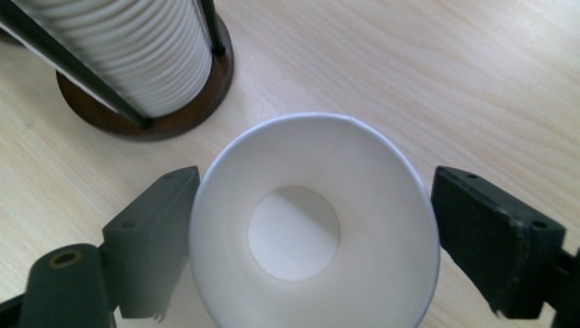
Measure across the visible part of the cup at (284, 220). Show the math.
Real span ≈ 7.0 cm
Edge pixels: (192, 220), (434, 220)
Apparent span = 434 − 192 = 242 px
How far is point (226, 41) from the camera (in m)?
0.190
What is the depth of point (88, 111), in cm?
17.3
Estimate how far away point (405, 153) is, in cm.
19.2
